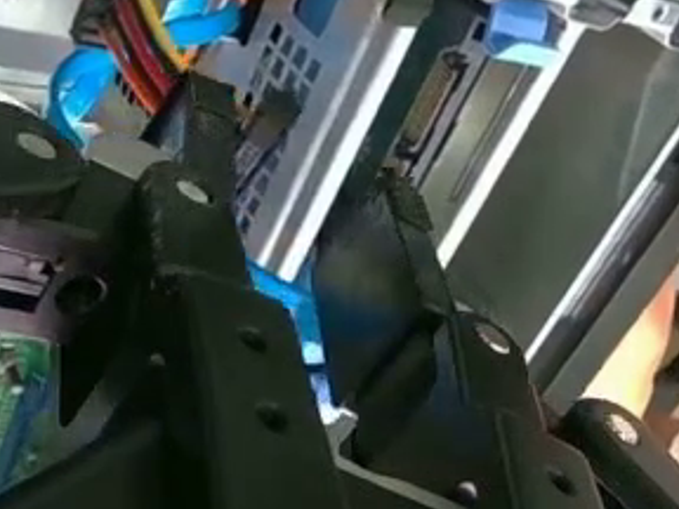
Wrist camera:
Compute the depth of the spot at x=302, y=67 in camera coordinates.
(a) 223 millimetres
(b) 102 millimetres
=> a
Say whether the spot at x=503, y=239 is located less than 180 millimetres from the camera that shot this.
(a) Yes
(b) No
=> b
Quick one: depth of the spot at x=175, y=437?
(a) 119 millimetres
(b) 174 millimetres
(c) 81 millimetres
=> c
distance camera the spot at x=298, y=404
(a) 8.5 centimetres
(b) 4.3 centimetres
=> a
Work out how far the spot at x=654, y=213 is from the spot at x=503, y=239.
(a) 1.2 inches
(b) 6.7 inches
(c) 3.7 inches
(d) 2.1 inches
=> d
